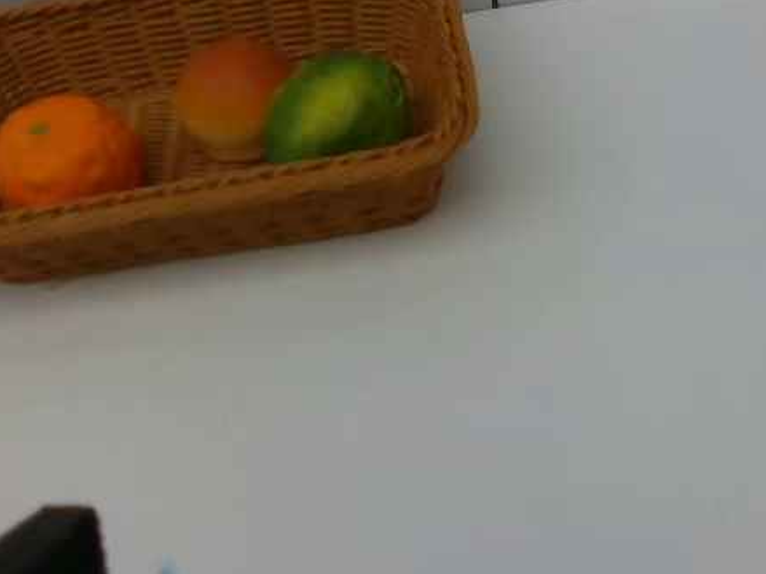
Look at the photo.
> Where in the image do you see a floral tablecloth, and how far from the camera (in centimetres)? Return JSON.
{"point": null, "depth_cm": null}
> how much to nudge the hand left or right for the tan basket at [206, 213]
[centimetres] Return JSON. Count left as positive.
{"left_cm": 12.3}
